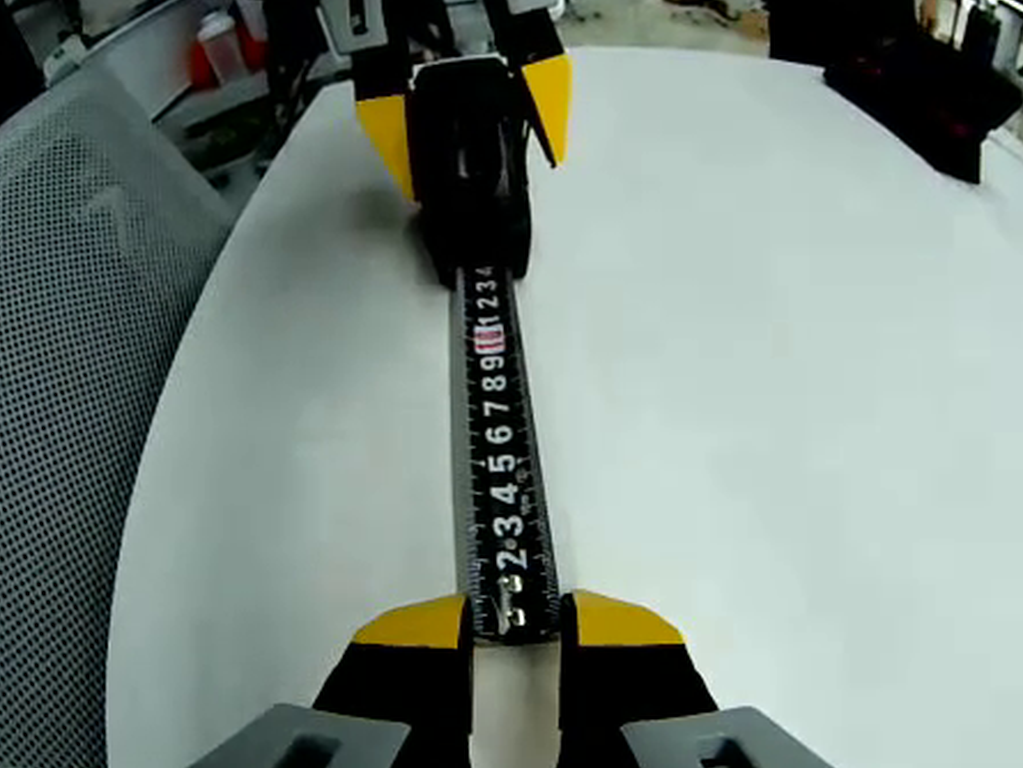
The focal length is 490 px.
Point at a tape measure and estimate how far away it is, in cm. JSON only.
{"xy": [509, 576], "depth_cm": 12.0}
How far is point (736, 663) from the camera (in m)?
0.109
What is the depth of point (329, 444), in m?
0.164
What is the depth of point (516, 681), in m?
0.112
